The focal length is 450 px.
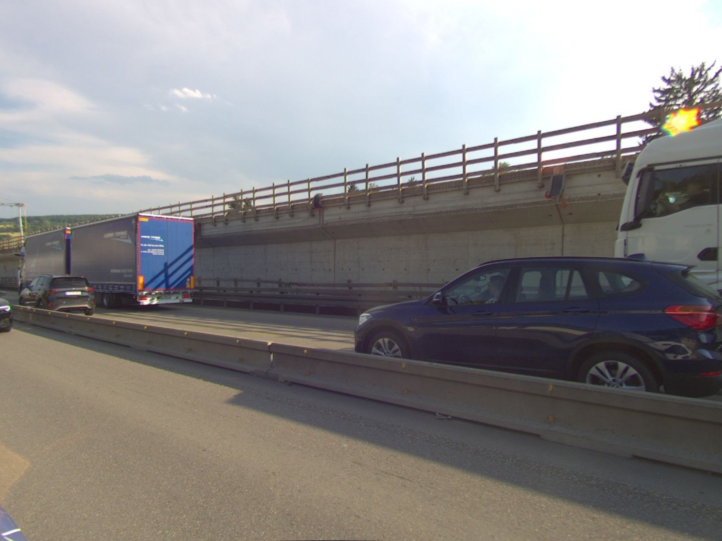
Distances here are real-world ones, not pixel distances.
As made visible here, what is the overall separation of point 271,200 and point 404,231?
7.33 m

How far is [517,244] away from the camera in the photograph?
16.1 m

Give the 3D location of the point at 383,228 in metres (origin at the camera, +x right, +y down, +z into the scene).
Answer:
(0.92, -1.71, 18.74)

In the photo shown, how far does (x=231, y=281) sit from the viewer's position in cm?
2389

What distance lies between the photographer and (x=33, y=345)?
9490mm

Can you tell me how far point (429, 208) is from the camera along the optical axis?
1700cm

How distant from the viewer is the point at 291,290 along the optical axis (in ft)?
68.6

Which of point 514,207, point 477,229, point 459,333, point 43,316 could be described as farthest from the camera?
point 477,229

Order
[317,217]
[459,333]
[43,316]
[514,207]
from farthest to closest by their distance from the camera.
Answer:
[317,217], [514,207], [43,316], [459,333]

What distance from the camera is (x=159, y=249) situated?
59.3 feet

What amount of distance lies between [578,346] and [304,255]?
18660 mm

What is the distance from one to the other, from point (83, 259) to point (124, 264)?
472 centimetres

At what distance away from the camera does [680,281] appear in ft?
15.8

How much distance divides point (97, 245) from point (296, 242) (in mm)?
9325

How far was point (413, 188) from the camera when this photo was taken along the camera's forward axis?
17362 millimetres

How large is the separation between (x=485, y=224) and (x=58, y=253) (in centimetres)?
2225

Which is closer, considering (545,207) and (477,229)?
(545,207)

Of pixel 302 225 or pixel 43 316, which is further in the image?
pixel 302 225

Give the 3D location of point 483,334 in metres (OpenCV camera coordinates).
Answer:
(1.39, 0.70, 5.23)

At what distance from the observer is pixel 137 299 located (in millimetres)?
17562

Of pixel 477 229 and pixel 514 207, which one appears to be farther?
pixel 477 229

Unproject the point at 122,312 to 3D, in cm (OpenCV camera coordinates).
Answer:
(-1053, 178, 1920)

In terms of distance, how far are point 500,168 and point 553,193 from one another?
205 cm
